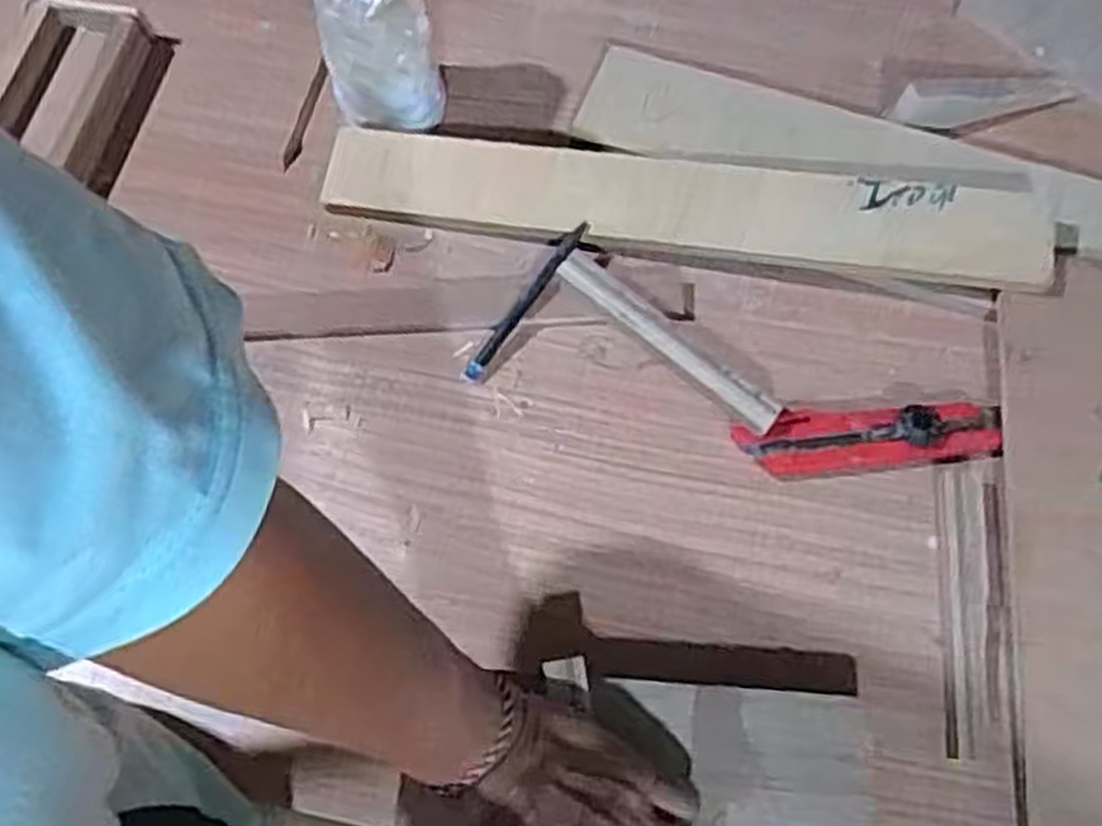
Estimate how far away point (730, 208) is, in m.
0.523
